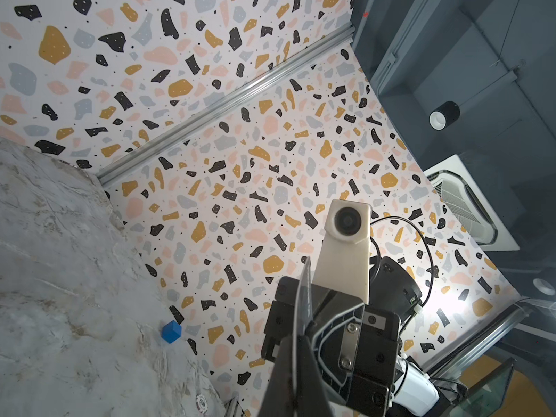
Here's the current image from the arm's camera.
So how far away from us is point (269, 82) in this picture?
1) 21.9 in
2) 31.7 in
2
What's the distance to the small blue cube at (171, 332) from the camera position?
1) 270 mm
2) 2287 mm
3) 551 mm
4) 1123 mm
3
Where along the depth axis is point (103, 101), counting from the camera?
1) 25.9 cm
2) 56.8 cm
2
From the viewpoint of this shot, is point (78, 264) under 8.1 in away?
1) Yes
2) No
2
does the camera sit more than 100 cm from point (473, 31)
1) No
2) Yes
2
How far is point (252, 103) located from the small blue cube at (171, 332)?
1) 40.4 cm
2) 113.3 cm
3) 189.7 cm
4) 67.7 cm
4
